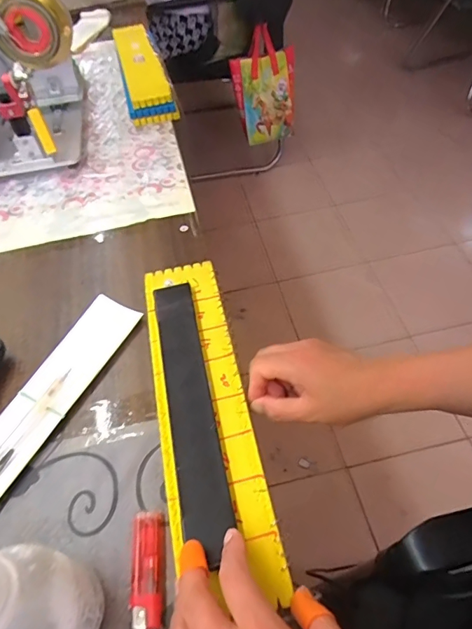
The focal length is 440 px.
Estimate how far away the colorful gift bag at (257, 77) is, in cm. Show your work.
Edge pixels: (257, 25), (278, 140)
Real size ≈ 37.7 cm
Size in the image = sqrt((278 - 257)^2 + (140 - 25)^2) = 117 px
Depth = focal length * real size / size in the image = 440 * 37.7 / 117 = 141.8 cm
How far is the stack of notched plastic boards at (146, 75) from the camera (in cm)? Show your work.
Edge pixels: (135, 25), (156, 123)
Real size ≈ 19.1 cm
Size in the image = sqrt((156 - 135)^2 + (123 - 25)^2) = 100 px
Depth = focal length * real size / size in the image = 440 * 19.1 / 100 = 84.0 cm
